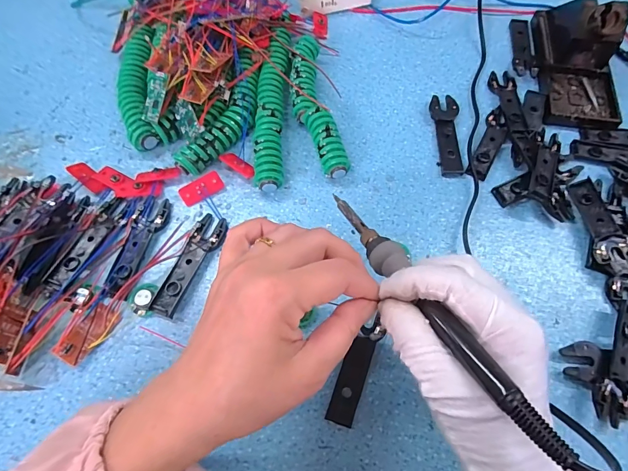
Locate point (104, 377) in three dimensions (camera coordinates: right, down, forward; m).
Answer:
(-0.158, 0.108, 0.295)

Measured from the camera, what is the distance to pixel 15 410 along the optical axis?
286mm

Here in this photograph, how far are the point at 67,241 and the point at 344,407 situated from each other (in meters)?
0.265

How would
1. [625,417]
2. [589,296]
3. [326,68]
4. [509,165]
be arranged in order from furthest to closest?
[326,68]
[509,165]
[589,296]
[625,417]

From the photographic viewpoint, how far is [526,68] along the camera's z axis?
1.295 ft

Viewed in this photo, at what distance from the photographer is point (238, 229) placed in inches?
9.15

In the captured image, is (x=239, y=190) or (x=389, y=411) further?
(x=239, y=190)

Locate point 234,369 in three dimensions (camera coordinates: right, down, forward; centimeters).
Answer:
(-3.5, 5.9, 16.9)

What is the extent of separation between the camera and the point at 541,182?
0.323m

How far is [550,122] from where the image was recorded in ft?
1.225

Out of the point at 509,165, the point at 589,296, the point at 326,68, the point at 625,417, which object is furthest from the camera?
the point at 326,68

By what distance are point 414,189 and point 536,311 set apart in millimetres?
147

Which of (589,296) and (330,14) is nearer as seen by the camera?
(589,296)

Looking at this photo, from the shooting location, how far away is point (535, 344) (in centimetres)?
17.3

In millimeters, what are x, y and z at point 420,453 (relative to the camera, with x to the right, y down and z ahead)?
(76, 155, 262)

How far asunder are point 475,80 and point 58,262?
0.436 metres

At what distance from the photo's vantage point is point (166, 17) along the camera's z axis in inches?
15.52

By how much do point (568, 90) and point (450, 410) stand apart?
0.377 m

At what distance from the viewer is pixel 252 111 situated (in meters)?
0.371

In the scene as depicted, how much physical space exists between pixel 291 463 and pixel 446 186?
26.5cm

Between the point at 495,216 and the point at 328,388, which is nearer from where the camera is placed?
the point at 328,388

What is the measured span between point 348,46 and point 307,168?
17.1 cm

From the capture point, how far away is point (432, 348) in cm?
18.7
